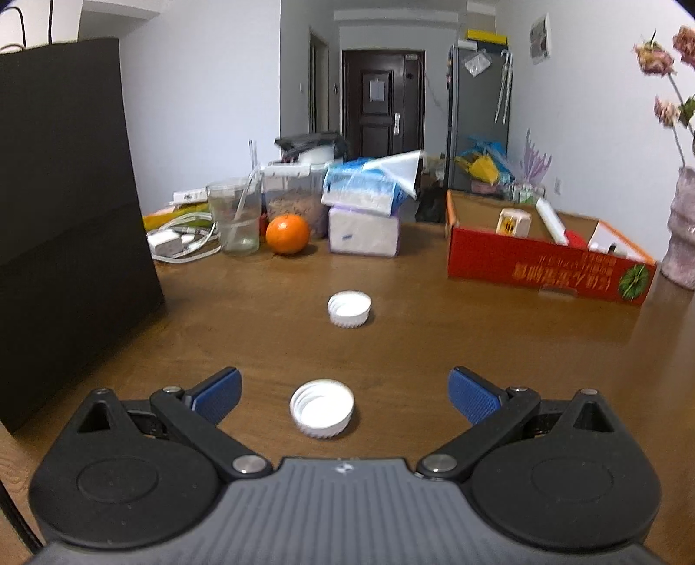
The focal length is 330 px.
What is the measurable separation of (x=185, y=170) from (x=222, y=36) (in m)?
1.334

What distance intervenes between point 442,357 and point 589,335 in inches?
7.39

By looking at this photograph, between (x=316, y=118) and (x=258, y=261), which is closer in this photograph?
(x=258, y=261)

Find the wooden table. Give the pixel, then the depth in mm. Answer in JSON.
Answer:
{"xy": [260, 330], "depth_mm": 309}

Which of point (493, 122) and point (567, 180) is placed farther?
point (493, 122)

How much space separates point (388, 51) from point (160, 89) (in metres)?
3.077

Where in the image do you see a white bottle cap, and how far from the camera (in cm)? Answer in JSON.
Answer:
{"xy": [321, 407], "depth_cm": 20.5}

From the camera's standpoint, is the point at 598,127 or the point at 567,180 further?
the point at 567,180

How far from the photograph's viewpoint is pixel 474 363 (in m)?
0.264

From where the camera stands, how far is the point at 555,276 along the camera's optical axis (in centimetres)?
36.0

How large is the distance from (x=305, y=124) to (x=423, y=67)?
2.182 metres

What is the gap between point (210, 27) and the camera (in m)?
1.999

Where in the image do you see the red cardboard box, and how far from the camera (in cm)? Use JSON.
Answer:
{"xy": [539, 265], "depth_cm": 36.0}

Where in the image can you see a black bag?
(65,217)

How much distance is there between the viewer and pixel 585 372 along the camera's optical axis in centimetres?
23.8

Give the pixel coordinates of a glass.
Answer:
[234,217]

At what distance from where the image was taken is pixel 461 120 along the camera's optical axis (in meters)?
2.521

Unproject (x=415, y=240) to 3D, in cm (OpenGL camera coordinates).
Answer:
(11.3, 8.1, -52.8)

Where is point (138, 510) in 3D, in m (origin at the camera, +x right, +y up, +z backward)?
(-0.036, -0.039, -0.038)

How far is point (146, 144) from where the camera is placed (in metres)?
2.624

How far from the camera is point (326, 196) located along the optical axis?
0.448 m

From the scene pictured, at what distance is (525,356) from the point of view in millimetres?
267
